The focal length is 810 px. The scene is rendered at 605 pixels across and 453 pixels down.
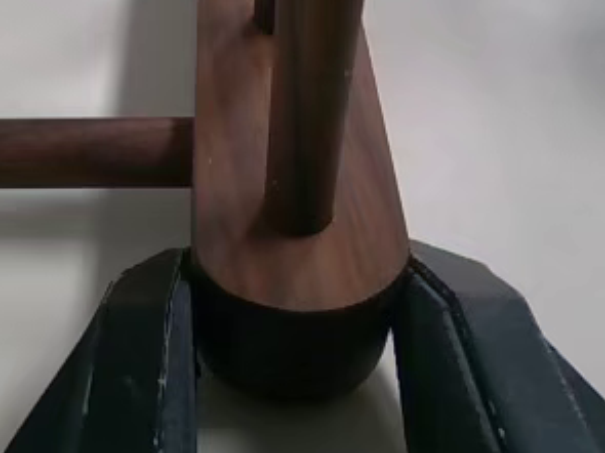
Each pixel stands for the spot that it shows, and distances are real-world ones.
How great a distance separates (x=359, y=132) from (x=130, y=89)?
51 mm

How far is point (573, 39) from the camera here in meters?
0.154

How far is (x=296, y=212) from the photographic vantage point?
8.8 centimetres

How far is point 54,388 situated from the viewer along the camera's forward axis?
70 millimetres

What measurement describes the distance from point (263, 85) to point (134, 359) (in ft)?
0.152

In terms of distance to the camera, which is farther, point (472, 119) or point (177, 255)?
point (472, 119)

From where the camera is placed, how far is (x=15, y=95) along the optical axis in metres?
0.134

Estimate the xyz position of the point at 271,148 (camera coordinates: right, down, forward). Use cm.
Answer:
(-0.3, -0.8, 8.6)

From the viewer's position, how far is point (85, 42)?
0.144 metres

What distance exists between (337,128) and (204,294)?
0.023 m

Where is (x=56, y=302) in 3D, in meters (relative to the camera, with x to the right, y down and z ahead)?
(-0.033, 0.010, 0.106)

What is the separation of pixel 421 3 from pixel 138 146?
76mm

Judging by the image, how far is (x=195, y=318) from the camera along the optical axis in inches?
3.60

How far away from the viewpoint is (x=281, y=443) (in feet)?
0.323

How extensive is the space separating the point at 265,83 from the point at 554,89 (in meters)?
0.061

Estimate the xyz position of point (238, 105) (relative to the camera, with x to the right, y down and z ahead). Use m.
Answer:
(-0.008, -0.016, 0.104)

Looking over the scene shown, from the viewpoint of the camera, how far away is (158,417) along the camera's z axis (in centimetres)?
6.7

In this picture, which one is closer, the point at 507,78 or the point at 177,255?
the point at 177,255

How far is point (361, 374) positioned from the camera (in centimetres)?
9.9
